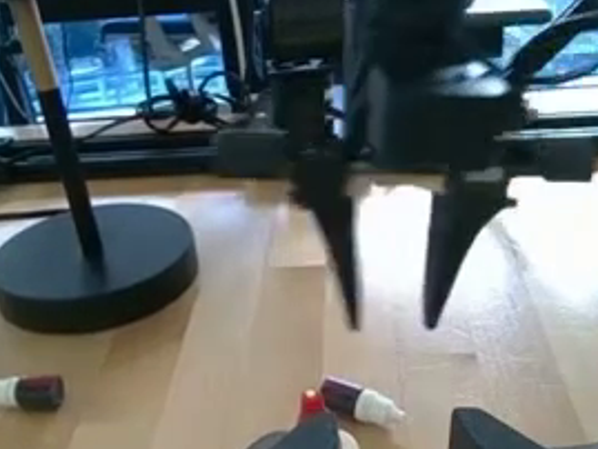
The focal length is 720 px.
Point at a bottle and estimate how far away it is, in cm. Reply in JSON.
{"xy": [354, 401], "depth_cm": 41.2}
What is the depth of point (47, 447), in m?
0.411
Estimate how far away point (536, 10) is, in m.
0.938
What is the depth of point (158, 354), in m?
0.481
